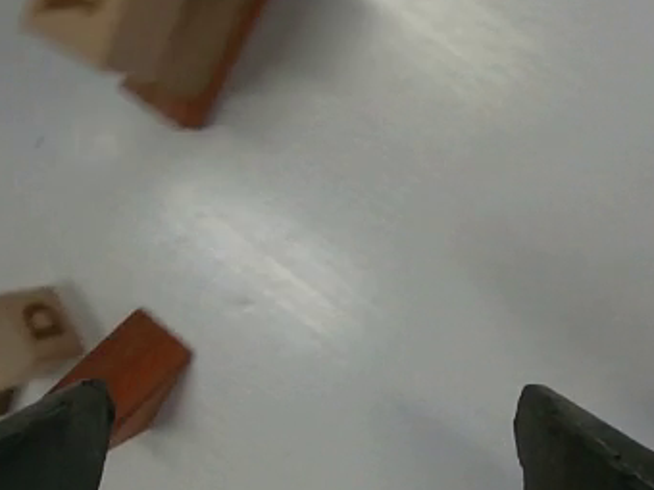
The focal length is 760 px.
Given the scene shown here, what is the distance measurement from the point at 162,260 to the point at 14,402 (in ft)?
0.327

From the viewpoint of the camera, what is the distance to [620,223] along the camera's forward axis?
237 millimetres

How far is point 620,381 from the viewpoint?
0.240 meters

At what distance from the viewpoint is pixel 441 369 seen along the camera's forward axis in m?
0.260

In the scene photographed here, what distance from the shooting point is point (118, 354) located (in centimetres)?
28.7

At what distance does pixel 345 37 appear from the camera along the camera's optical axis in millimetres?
263

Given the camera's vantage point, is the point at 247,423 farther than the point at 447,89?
Yes

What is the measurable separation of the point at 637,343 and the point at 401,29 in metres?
0.128

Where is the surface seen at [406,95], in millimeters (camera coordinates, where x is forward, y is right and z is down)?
(257, 27, -50)

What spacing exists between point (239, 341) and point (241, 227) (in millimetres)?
43

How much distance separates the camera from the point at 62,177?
306 mm

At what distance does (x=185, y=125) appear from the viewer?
27.5cm

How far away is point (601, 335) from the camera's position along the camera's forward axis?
0.241 metres

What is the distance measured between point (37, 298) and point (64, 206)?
1.52 inches

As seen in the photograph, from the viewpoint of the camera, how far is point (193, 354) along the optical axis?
29.2cm

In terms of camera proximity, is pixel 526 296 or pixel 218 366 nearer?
pixel 526 296

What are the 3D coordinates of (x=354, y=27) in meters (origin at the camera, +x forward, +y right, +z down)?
(0.262, 0.009, -0.073)

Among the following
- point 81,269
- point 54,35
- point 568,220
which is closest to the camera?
point 54,35

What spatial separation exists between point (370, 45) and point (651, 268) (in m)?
0.117

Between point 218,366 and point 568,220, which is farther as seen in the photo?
point 218,366

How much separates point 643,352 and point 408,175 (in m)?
0.096

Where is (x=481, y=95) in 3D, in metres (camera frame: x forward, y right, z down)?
(0.249, 0.050, -0.048)

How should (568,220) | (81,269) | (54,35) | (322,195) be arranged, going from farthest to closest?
(81,269) > (322,195) > (568,220) > (54,35)
